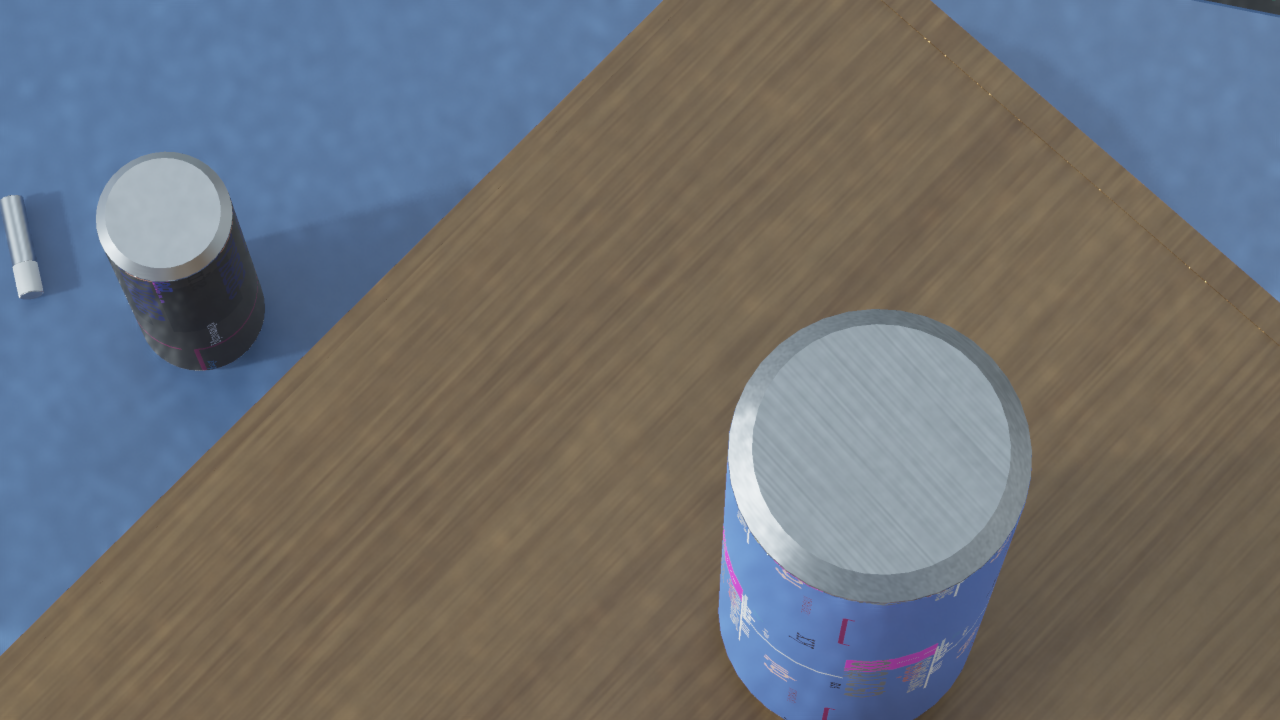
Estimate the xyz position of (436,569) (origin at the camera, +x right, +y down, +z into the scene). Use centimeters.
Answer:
(-4.2, 4.4, 79.3)

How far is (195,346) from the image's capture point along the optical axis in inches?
61.38

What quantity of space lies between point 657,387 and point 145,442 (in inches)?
32.04

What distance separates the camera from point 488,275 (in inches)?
31.93

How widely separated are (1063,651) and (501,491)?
12.1 centimetres

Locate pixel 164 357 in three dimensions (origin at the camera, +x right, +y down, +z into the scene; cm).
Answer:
(-19.8, -0.1, 158.9)

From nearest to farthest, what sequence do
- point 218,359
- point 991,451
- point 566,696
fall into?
point 991,451 → point 566,696 → point 218,359

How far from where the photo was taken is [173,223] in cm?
147.5

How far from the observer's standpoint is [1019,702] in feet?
2.57

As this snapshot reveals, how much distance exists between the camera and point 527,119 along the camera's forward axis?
162.8 centimetres

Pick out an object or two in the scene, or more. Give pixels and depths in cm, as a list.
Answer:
- battery (21,247): 160.3 cm

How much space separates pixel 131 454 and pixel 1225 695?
870mm

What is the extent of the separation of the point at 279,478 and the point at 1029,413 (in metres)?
0.16

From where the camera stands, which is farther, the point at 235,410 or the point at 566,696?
the point at 235,410

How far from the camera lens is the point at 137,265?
1471 millimetres

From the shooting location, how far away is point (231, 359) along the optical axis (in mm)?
1590

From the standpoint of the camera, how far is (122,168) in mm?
1485

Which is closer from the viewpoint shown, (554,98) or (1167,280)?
(1167,280)
